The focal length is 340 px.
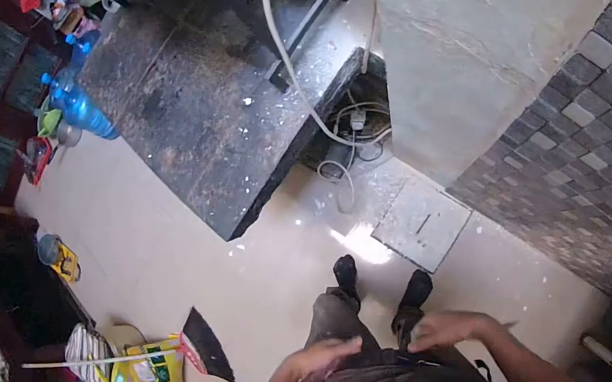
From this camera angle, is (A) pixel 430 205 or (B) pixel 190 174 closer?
(B) pixel 190 174

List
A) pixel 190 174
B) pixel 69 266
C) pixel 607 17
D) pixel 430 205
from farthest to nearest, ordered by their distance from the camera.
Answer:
pixel 69 266 > pixel 430 205 > pixel 190 174 > pixel 607 17

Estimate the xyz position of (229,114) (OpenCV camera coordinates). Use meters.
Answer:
(-0.160, -0.156, 0.686)

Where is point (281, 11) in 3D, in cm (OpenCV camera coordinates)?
(-6.2, -38.9, 67.0)

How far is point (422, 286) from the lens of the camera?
124.8 centimetres

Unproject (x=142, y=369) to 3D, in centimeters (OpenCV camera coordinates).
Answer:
(-74.5, 80.7, 124.4)

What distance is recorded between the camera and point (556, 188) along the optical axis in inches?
21.33

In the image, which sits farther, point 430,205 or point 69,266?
point 69,266

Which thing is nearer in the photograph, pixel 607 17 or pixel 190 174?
pixel 607 17

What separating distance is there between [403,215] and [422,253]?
17.9cm

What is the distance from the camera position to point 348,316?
806 millimetres

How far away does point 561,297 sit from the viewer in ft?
3.482

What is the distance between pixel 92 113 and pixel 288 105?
4.822 ft

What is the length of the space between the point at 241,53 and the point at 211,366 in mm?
1370

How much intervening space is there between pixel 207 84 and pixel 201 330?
3.894ft

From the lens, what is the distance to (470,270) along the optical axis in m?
1.230

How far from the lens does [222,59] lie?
70.9 centimetres

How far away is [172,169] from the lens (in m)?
0.717

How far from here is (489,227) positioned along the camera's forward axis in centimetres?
122.6

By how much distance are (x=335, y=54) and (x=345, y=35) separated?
46 mm

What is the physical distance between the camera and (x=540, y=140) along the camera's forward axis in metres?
0.440

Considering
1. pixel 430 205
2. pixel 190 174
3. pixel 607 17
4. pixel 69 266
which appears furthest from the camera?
pixel 69 266

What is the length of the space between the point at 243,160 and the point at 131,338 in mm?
1328
